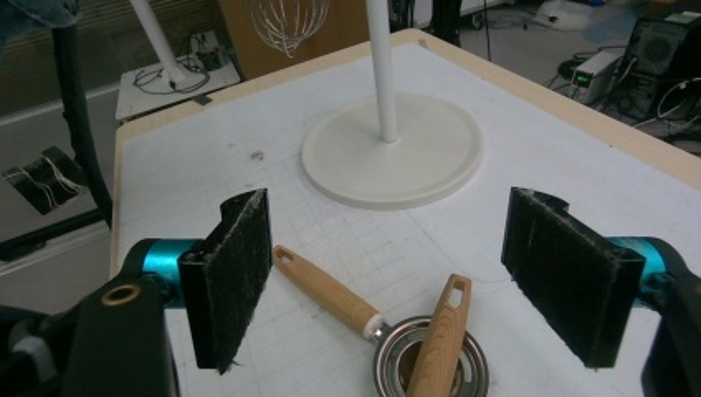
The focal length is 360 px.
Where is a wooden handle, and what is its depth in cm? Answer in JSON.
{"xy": [442, 346], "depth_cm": 21.8}
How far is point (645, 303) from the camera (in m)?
0.066
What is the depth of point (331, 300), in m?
0.268
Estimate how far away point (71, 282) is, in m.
1.203
